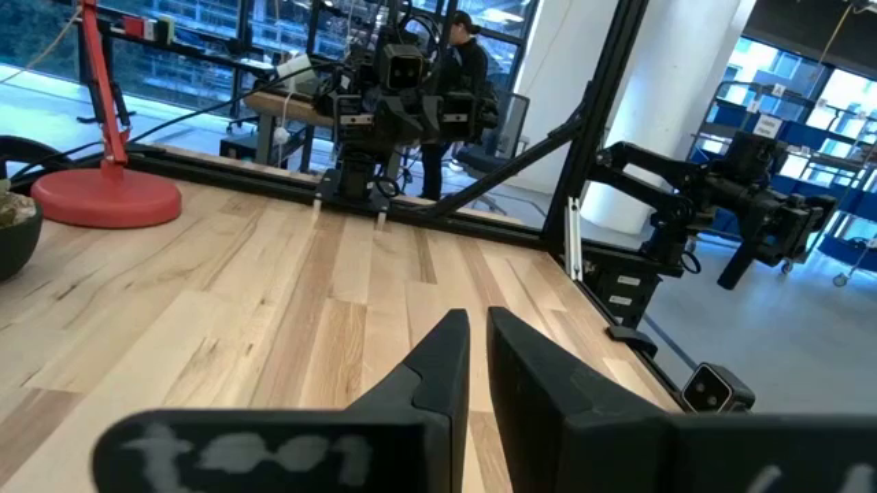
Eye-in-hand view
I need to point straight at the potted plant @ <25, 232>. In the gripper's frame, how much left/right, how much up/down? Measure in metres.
left 0.355m / down 0.053m

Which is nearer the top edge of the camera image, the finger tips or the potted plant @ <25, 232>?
the potted plant @ <25, 232>

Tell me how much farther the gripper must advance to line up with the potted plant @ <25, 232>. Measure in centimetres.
24.9cm

